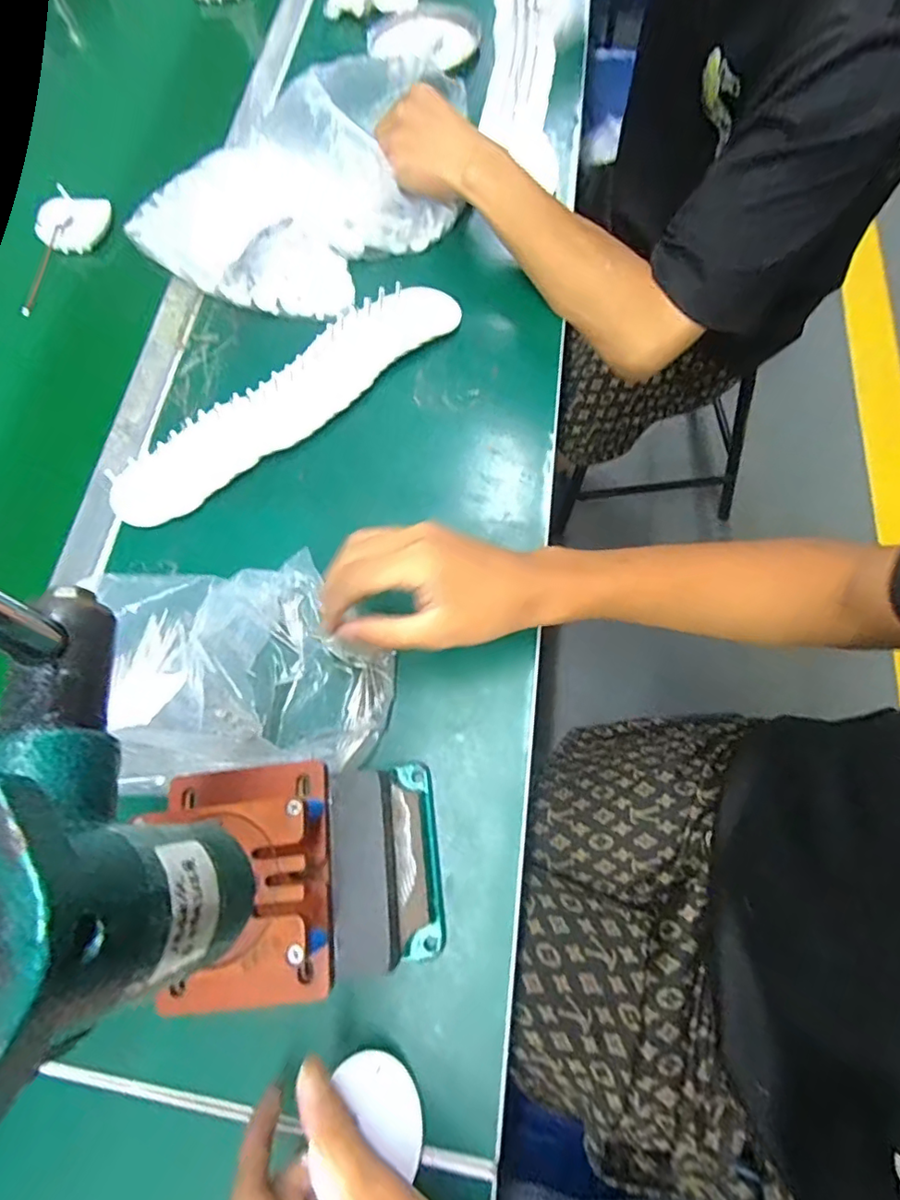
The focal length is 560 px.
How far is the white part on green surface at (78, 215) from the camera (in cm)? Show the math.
Edges: (37, 212), (107, 233)
True span ≈ 7.7 cm
Apparent span = sqrt((107 - 37)^2 + (233 - 212)^2) = 73 px
Depth = focal length * true span / apparent span = 560 * 7.7 / 73 = 59.1 cm
